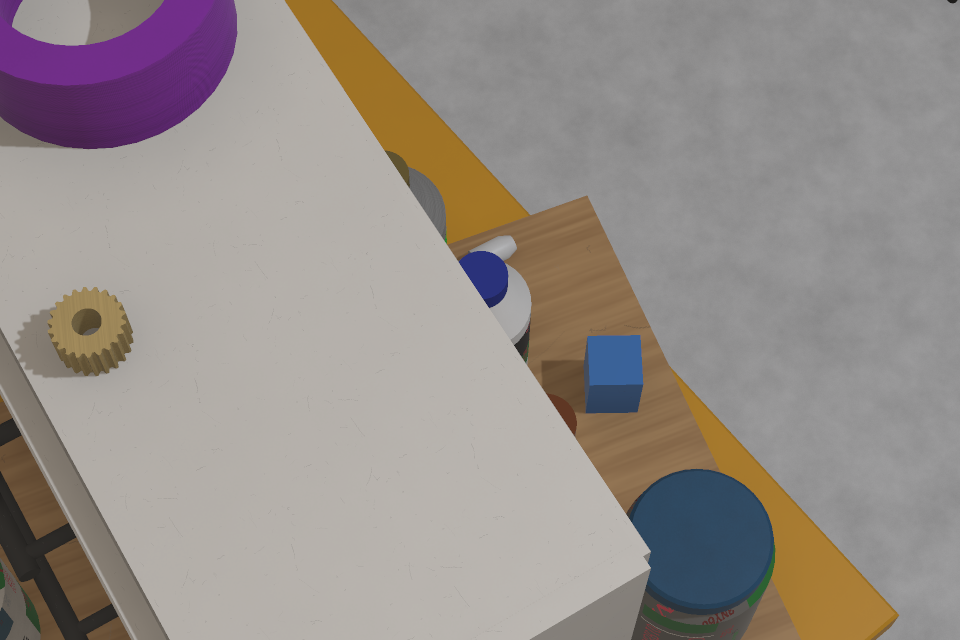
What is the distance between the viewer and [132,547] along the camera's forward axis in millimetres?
695

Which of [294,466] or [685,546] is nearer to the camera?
[294,466]

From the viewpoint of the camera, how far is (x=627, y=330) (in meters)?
1.174

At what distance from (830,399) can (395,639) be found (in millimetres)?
1484

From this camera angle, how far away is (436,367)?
725 mm

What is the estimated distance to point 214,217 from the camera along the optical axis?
29.62 inches

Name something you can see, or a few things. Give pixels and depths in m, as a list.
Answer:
- jar (702,556): 0.997 m

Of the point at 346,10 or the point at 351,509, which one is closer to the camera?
the point at 351,509

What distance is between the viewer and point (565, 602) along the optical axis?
686mm

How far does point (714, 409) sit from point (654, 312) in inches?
5.24

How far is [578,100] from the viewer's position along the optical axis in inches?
89.20

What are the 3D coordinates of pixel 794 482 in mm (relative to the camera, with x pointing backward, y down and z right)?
(-2063, 176, 341)

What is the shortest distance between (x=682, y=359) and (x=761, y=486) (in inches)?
39.18

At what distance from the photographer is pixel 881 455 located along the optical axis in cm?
207.7

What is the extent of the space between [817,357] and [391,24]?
654 millimetres

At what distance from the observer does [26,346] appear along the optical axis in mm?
729

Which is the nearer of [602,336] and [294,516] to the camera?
[294,516]

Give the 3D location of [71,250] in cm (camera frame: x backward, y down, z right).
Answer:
(-74.6, -2.7, -16.0)
